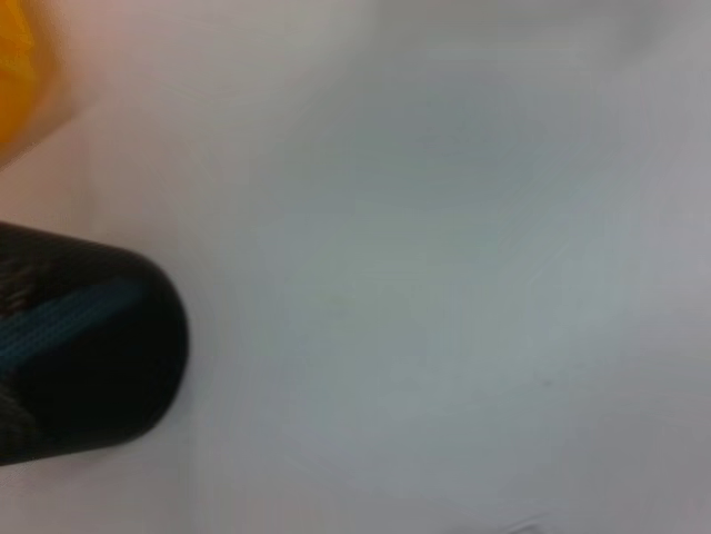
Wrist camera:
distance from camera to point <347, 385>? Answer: ~23.1 centimeters
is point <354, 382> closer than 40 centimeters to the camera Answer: Yep
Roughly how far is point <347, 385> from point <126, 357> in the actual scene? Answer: ~7.4 centimeters
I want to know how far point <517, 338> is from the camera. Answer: ~21.3 centimeters
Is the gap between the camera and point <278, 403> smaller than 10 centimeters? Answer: Nope
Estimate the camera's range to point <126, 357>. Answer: ~22.4 centimeters
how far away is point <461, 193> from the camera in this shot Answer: ~22.5 centimeters
